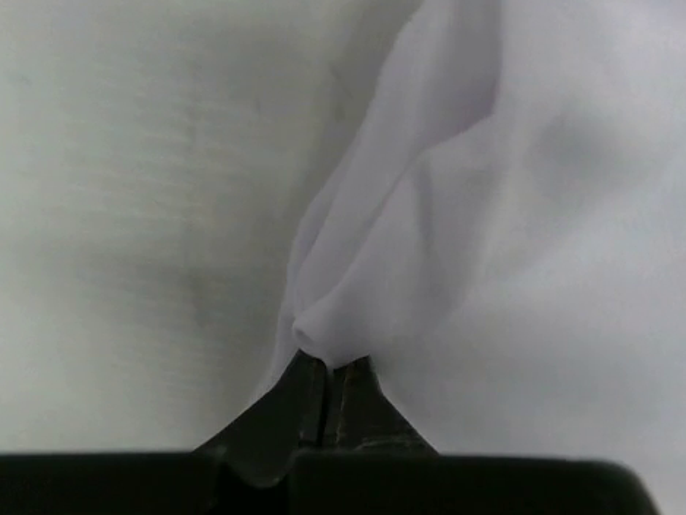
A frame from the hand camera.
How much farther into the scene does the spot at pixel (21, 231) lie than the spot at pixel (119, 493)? 10.3 cm
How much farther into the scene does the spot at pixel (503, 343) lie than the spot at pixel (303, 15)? 2.8 cm
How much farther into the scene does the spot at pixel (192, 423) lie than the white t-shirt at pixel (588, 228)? 2.5 cm
